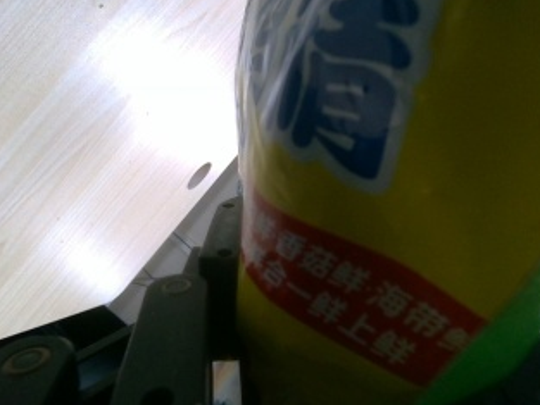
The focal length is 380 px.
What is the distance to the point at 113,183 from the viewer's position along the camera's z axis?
36.6 cm

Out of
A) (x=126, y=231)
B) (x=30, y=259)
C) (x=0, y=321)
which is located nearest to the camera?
(x=30, y=259)

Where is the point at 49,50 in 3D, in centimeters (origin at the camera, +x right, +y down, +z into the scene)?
(-11.9, -8.2, 20.0)

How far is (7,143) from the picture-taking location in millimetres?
221

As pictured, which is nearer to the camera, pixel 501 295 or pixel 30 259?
pixel 501 295

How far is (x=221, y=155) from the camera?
59.4 cm

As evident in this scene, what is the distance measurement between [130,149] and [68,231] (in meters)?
0.101

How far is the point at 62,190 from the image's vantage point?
302 millimetres

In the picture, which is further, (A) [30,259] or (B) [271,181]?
(A) [30,259]

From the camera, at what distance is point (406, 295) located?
54 millimetres

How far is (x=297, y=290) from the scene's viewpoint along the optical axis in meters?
0.061

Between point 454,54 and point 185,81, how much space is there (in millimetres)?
328

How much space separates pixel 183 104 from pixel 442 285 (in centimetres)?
35.5

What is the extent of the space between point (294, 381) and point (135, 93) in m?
0.278

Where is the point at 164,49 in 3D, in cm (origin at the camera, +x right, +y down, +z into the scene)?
(-8.0, -11.8, 28.5)

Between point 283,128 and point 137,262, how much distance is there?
0.619 metres

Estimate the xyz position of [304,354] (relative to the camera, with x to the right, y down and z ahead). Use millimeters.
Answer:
(6, 26, 64)

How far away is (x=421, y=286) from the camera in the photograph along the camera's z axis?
2.11 inches

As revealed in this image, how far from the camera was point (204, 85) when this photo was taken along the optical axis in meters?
0.382

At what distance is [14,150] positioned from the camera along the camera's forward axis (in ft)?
0.754

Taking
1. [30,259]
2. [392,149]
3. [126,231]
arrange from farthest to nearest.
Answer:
[126,231]
[30,259]
[392,149]

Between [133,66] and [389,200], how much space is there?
0.867 feet

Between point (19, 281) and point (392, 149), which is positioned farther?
point (19, 281)
